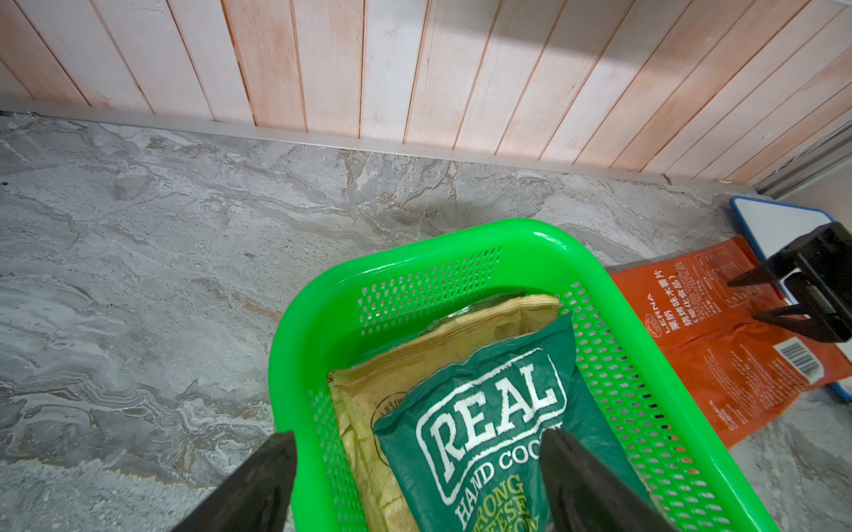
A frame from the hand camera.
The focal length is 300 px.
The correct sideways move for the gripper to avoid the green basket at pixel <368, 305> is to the right.
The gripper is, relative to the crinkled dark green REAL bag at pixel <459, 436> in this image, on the left.
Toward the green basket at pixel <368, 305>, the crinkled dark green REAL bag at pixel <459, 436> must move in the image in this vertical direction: up.
